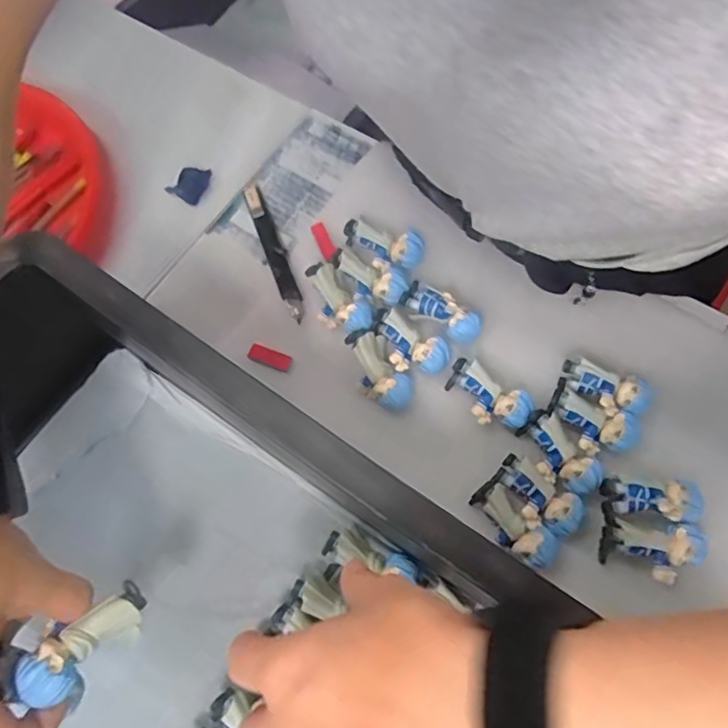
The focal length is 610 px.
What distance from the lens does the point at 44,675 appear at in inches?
10.79

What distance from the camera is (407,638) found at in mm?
185

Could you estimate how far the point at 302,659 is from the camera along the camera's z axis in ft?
0.665

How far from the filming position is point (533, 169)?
0.263 metres

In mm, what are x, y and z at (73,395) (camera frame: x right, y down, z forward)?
(-214, 23, 452)

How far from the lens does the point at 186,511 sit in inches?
16.47

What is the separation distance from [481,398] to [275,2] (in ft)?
2.886

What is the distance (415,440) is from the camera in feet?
1.473

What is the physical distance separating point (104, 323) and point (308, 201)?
195 millimetres

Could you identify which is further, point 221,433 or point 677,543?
point 221,433

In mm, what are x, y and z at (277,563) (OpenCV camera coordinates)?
(-58, 134, 407)

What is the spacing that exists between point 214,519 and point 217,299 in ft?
0.577

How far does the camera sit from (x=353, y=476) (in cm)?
31.3

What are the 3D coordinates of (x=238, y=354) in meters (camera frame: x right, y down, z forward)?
(-0.096, -0.007, 0.465)

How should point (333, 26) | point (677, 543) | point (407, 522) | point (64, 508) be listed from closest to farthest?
point (333, 26) → point (407, 522) → point (677, 543) → point (64, 508)

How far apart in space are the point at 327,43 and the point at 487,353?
10.55 inches

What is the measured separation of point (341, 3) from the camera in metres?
0.228

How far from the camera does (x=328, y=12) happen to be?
234 mm

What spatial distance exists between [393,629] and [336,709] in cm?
3.0

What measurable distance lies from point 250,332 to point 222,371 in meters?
0.147

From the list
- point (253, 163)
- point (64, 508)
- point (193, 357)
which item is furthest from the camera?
point (253, 163)

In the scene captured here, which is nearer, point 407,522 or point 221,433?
point 407,522

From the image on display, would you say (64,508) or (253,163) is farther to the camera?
(253,163)
